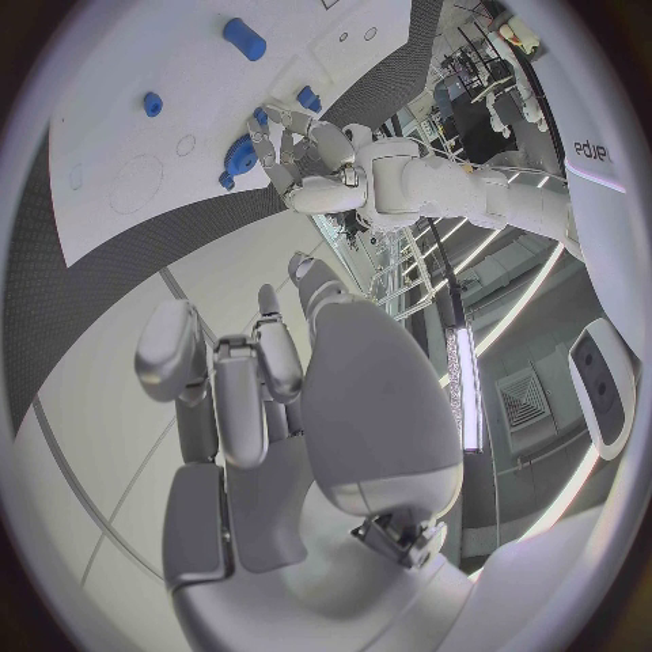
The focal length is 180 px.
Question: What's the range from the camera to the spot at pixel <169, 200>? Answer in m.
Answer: The range from the camera to the spot at pixel <169, 200> is 0.175 meters.

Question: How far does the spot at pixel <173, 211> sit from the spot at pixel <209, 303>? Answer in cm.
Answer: In the real scene, the spot at pixel <209, 303> and the spot at pixel <173, 211> are separated by 88.3 centimeters, point to point.

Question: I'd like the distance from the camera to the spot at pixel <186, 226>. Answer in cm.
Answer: From the viewpoint of this photo, the spot at pixel <186, 226> is 25.3 centimeters away.

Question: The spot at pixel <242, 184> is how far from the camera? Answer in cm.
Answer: The spot at pixel <242, 184> lies at roughly 29.6 centimeters from the camera.

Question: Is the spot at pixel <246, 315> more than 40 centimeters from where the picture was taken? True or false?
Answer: True.

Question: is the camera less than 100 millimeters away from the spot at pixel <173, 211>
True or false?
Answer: False.

